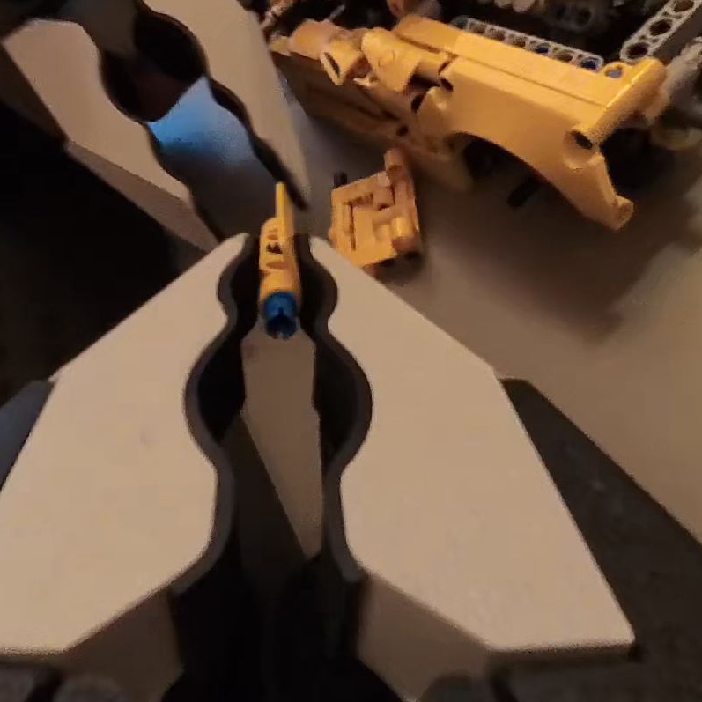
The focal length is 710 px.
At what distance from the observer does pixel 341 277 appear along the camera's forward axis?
11.7 cm

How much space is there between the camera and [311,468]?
21.1 centimetres

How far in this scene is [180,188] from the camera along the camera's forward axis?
21.5cm

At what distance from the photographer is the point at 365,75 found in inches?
9.01

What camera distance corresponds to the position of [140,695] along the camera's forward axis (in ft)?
0.234

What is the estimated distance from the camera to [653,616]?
7.1 centimetres
